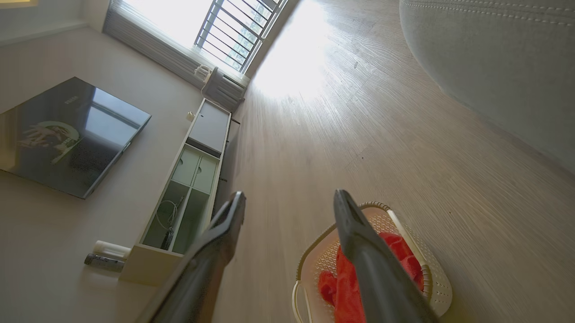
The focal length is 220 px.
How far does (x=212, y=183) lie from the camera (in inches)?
67.14

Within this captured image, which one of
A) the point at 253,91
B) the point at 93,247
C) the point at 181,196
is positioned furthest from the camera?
the point at 253,91

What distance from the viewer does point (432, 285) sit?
32.1 cm

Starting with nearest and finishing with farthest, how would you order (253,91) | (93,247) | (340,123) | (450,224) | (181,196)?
(450,224)
(340,123)
(93,247)
(181,196)
(253,91)

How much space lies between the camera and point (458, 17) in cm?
24.1

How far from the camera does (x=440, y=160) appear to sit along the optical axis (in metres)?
0.530

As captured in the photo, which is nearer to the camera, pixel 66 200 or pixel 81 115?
pixel 66 200

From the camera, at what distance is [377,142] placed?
2.375 feet

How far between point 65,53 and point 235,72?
1.929 metres

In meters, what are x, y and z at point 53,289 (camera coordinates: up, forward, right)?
(-0.637, 1.025, -1.148)

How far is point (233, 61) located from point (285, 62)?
157.8 cm

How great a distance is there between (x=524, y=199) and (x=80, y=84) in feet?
9.305

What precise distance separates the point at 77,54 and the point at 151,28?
3.035ft

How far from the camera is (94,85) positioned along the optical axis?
2111 millimetres

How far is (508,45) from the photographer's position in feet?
0.647

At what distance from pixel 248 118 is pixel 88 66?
5.766 feet

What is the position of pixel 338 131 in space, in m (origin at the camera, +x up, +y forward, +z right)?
(0.123, 0.931, 0.219)

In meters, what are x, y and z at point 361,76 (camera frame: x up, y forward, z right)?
(0.362, 0.956, 0.322)

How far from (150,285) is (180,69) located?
9.032 feet

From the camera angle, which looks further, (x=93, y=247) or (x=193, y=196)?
(x=193, y=196)

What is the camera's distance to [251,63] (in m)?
3.338

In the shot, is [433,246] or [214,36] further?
[214,36]

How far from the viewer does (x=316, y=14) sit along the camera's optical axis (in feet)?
6.359
